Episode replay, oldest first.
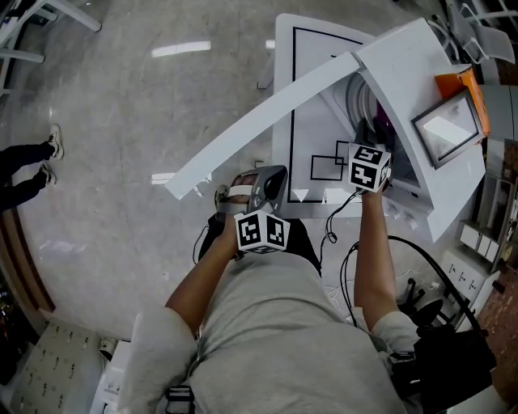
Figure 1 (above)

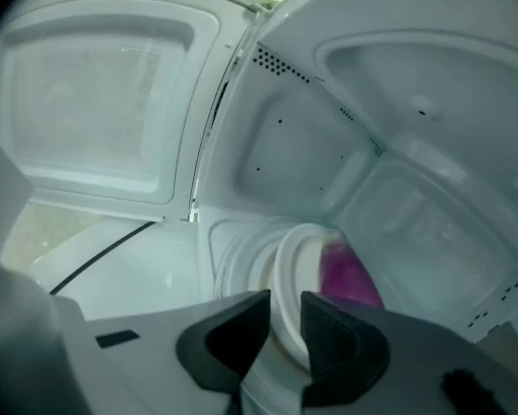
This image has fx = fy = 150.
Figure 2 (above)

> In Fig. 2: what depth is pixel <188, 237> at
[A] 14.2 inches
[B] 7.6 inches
B
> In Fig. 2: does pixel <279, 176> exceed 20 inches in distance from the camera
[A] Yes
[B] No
B
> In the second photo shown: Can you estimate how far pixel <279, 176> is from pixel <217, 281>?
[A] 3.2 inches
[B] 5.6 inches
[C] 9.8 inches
B
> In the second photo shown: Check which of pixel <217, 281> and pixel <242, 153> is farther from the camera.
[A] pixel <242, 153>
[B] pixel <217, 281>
A
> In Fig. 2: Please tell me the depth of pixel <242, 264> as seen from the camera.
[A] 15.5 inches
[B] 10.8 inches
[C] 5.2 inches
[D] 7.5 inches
C
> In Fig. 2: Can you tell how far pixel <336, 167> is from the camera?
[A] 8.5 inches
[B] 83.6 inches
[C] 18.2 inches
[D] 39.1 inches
A
